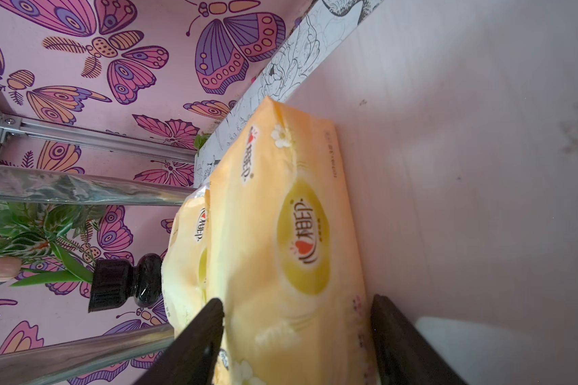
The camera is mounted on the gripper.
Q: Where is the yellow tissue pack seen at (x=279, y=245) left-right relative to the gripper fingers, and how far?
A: Left by 0.007 meters.
